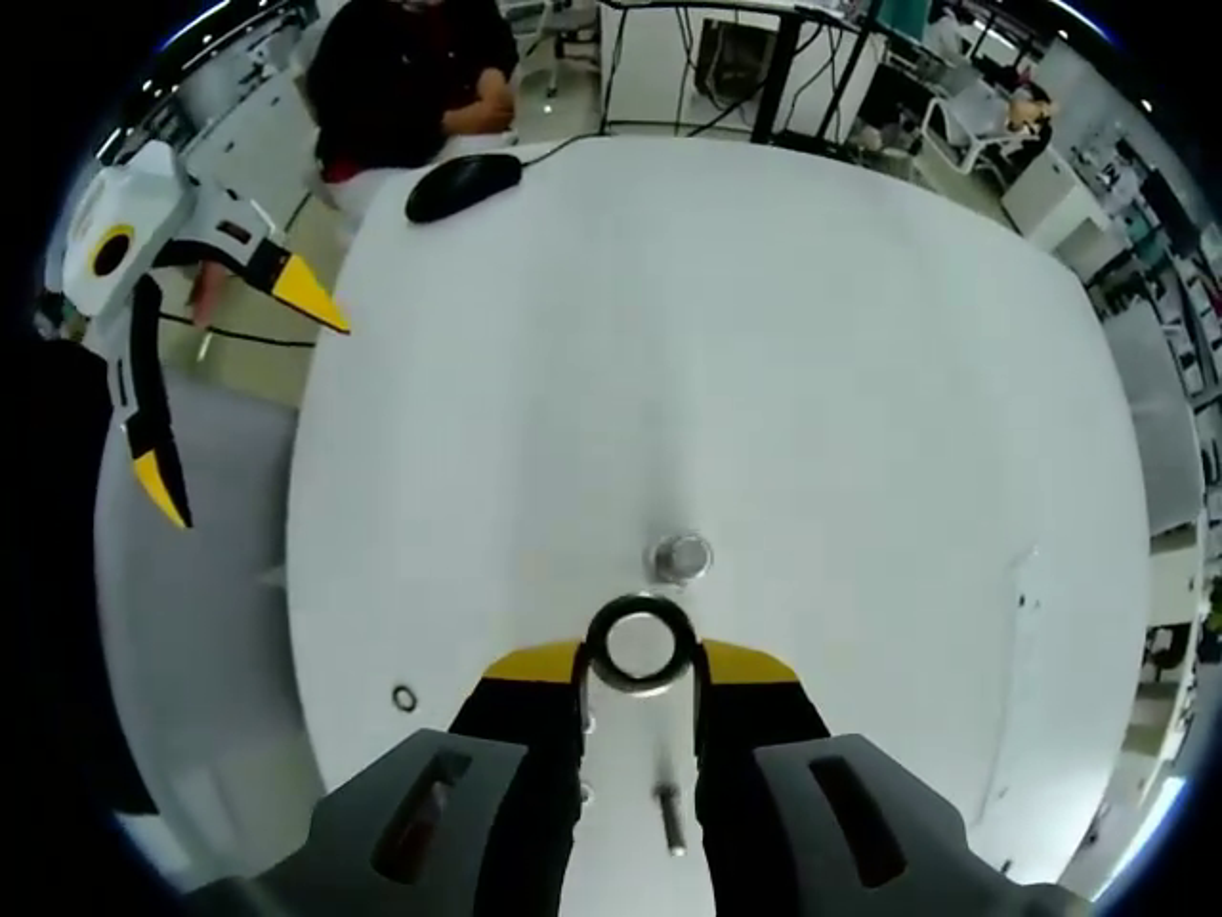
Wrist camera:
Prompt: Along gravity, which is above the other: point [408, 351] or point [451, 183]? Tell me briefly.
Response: Of point [408, 351] and point [451, 183], point [451, 183] is higher.

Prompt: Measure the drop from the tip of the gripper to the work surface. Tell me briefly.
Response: The tool tip's height over the work surface is 8.6 cm.

